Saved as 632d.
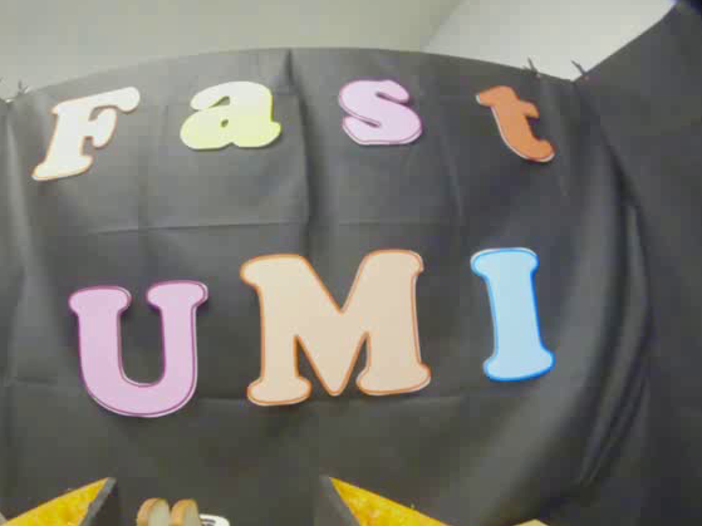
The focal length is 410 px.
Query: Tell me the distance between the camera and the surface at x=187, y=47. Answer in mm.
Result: 1138 mm
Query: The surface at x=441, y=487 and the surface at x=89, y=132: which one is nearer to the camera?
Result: the surface at x=441, y=487
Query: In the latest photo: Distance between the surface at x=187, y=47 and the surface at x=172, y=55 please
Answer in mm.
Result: 72 mm
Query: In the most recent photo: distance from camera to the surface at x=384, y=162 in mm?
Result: 920 mm
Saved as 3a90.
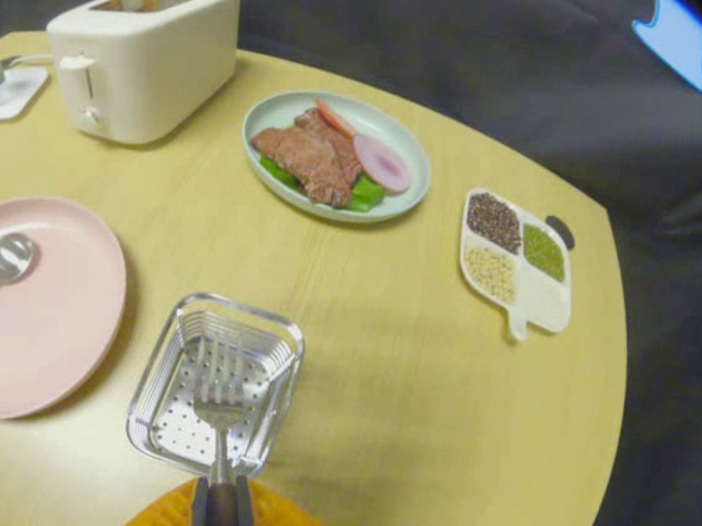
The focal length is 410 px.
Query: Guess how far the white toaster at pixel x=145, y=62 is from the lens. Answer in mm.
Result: 288 mm
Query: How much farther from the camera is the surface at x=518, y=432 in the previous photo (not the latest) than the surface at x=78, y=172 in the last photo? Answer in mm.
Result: 381 mm
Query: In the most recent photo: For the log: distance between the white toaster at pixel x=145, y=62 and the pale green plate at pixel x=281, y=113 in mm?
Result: 183 mm
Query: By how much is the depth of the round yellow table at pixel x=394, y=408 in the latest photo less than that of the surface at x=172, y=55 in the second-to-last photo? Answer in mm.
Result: 786 mm
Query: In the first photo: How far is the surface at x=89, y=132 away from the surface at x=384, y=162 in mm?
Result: 760 mm
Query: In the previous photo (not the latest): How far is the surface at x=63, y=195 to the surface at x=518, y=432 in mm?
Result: 1192 mm
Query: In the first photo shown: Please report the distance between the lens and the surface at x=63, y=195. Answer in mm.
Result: 809 mm
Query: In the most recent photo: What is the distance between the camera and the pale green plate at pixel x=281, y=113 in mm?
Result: 447 mm
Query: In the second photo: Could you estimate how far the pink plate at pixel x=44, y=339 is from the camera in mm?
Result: 250 mm
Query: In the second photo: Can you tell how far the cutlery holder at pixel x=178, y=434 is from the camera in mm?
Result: 245 mm
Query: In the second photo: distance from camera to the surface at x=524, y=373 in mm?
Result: 383 mm
